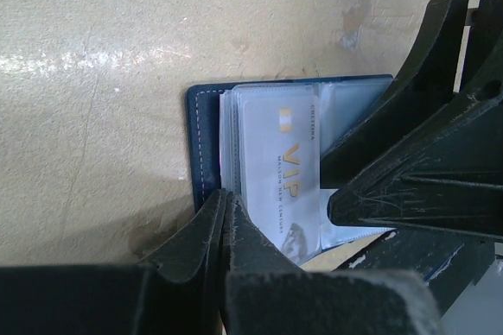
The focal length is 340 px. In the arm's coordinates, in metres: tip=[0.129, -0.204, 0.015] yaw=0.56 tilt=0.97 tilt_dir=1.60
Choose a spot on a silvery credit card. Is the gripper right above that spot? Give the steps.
Silvery credit card: pixel (278, 125)
Where the gripper would land: (218, 196)
Error right in the image ≈ 0.025 m
Error up in the image ≈ 0.033 m
Image right, in the arm's axes = (cos(yaw), sin(yaw)) = (cos(0.56), sin(0.56)) = (0.847, 0.531)
Image up, in the arm's axes = (-sin(yaw), cos(yaw)) = (-0.531, 0.847)
Move = error right · image right + error up · image up = 0.025 · (0.847, 0.531) + 0.033 · (-0.531, 0.847) = (0.004, 0.041) m
New position = tip + move = (0.129, -0.204) + (0.004, 0.041) = (0.133, -0.163) m
Distance to move = √(0.004² + 0.041²) = 0.041 m
Lined up (within 0.02 m)? 0.041 ≥ 0.02, so no
